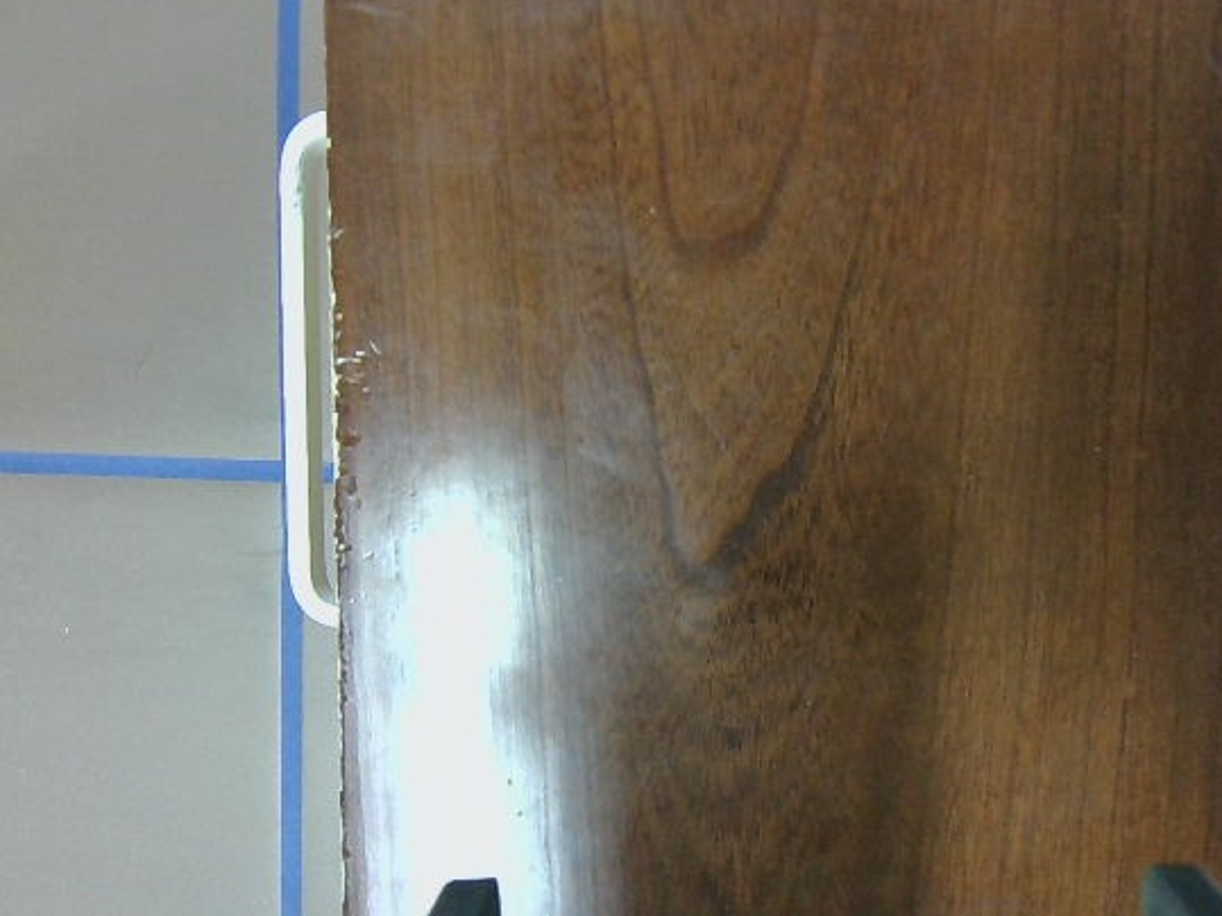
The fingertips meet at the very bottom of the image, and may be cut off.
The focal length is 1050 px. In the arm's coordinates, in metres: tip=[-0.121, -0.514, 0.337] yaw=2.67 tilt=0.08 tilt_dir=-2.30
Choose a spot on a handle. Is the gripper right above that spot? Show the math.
Handle: pixel (309, 134)
Where the gripper would land: (770, 700)
Error right in the image ≈ -0.143 m
Error up in the image ≈ 0.177 m
Image right, in the arm's axes = (cos(yaw), sin(yaw)) = (cos(2.67), sin(2.67)) = (-0.891, 0.454)
Image up, in the arm's axes = (-sin(yaw), cos(yaw)) = (-0.454, -0.891)
Move = error right × image right + error up × image up = -0.143 × (-0.891, 0.454) + 0.177 × (-0.454, -0.891) = (0.047, -0.223) m
Target = tip + move = (-0.121, -0.514) + (0.047, -0.223) = (-0.074, -0.737) m
Length of the move = √(0.047² + (-0.223)²) = 0.228 m
Lined up (within 0.02 m)? 0.228 ≥ 0.02, so no
